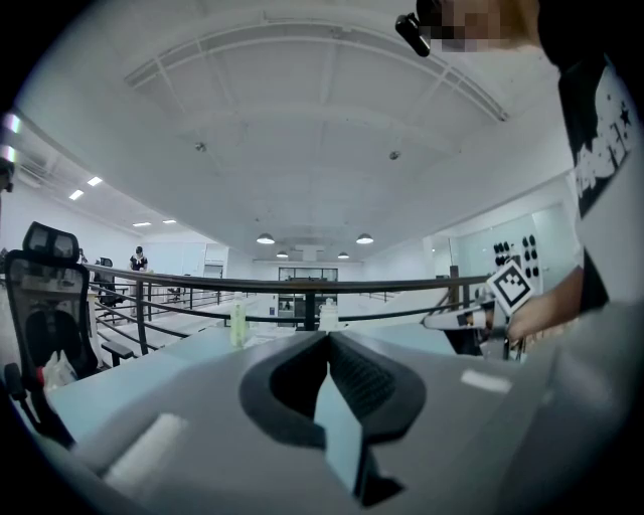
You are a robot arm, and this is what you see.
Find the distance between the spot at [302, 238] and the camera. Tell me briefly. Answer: Somewhere near 6.95 meters.
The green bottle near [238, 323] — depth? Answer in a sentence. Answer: It's roughly 0.52 meters from the lens.
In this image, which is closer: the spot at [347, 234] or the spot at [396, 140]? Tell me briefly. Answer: The spot at [396, 140].
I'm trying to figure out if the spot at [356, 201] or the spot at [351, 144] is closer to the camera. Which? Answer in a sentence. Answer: It's the spot at [351, 144].
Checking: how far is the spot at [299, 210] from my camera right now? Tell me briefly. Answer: 4.98 meters, roughly.
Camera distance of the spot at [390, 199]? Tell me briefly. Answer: About 4.25 meters from the camera.
